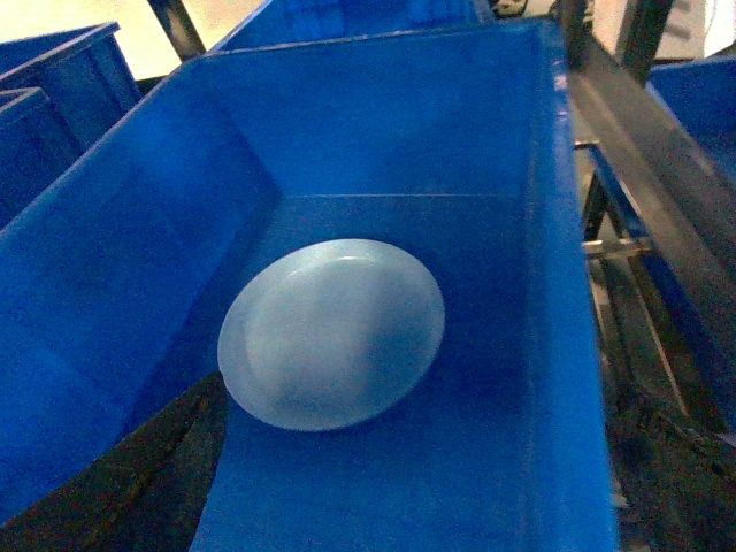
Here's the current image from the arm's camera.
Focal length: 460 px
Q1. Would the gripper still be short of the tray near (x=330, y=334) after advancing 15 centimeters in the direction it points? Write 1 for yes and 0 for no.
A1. 1

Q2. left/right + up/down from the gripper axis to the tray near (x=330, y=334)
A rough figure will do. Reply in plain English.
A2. To center the tray near (x=330, y=334) on the tool axis, the gripper moves 0.05 meters left and 0.16 meters down.

